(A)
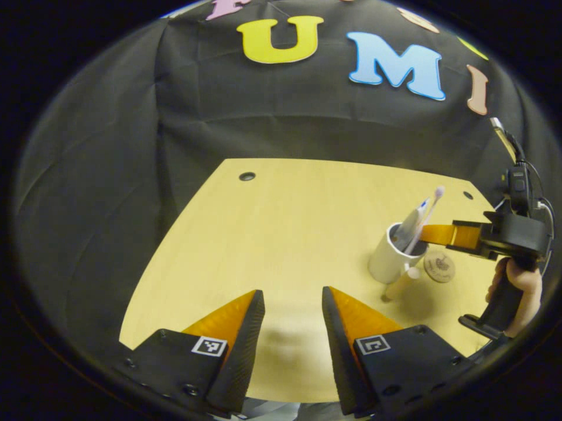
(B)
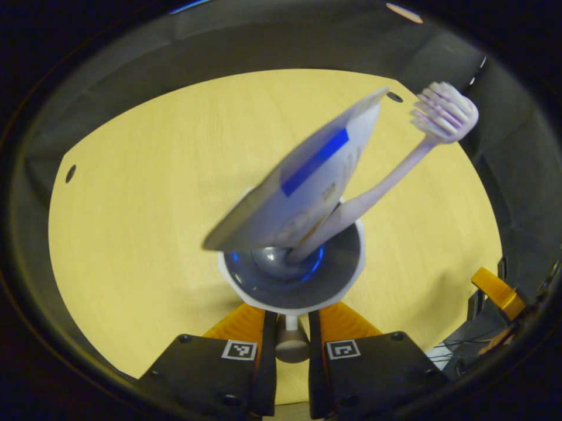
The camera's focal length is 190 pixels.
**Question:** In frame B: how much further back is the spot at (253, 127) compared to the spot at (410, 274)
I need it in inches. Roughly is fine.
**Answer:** 3in.

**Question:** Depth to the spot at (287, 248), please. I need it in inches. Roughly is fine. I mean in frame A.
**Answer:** 15in.

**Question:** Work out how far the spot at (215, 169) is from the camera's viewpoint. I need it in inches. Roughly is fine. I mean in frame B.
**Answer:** 10in.

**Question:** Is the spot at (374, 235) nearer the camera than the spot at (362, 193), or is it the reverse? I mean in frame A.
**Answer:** The spot at (374, 235).

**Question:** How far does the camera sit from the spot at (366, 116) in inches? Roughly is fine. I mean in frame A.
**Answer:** 22in.

